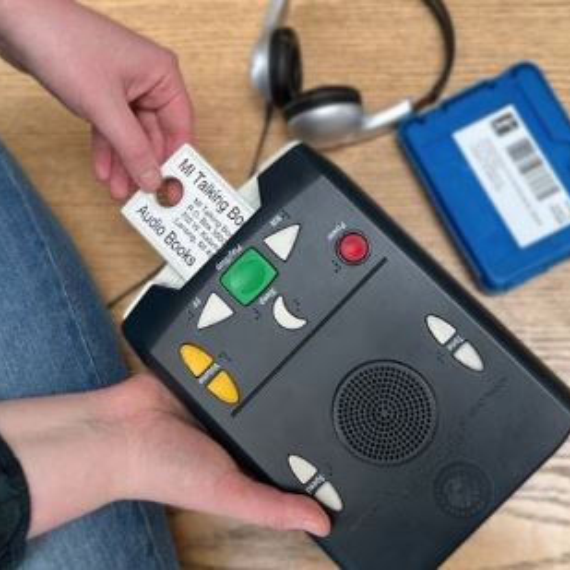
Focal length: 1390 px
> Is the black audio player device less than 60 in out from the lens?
Yep
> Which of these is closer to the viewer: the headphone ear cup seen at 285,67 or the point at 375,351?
The point at 375,351
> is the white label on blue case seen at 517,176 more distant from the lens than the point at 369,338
Yep
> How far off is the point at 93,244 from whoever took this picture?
40.1 in
